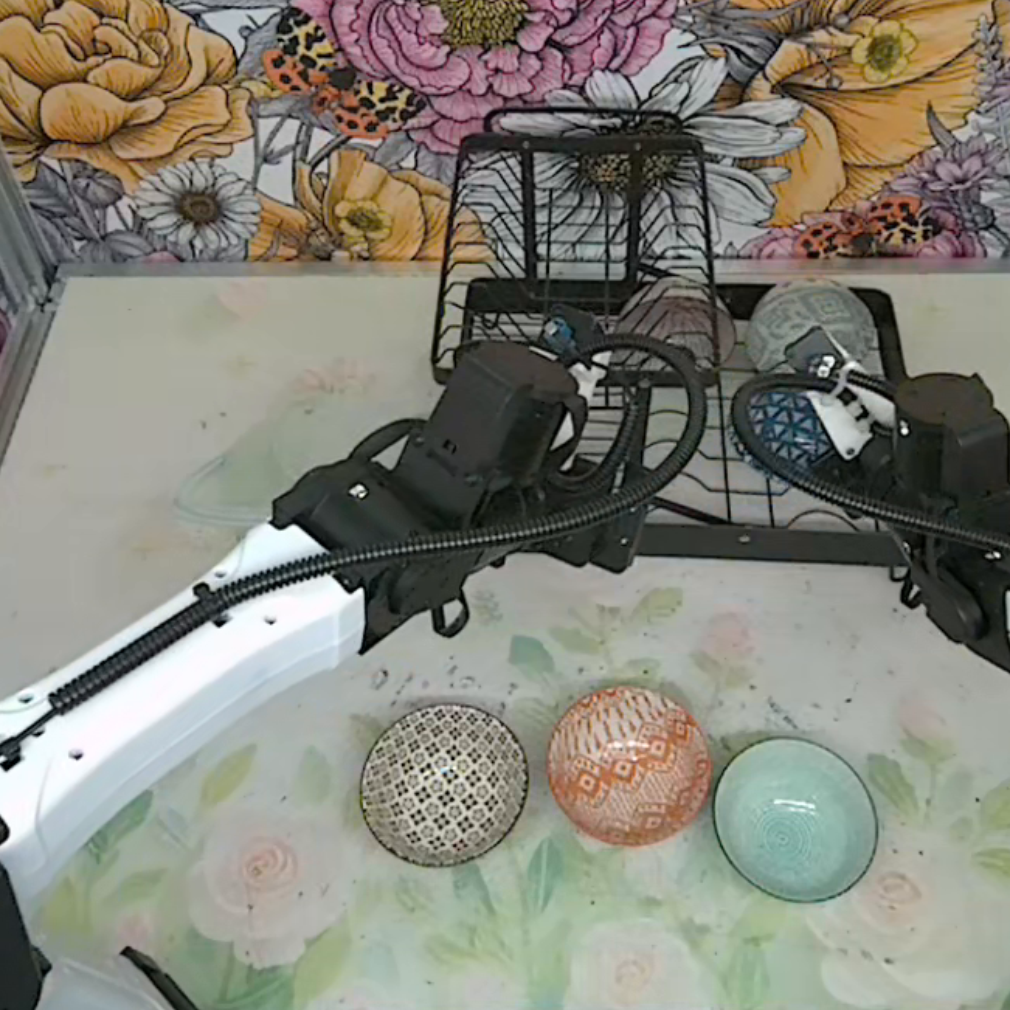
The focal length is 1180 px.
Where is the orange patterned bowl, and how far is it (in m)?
(629, 765), 0.892 m
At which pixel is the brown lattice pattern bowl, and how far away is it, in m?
(446, 784), 0.879 m
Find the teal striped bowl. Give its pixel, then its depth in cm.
(795, 818), 86.5 cm
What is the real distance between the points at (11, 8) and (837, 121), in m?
0.77
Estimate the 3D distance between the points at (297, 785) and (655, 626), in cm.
30.9
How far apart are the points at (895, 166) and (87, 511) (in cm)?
84.0
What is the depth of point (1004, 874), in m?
0.85
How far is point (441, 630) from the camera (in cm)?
65.8
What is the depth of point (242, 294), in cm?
123.9
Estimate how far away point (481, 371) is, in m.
0.59
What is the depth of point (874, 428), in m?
0.79
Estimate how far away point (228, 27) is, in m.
1.06
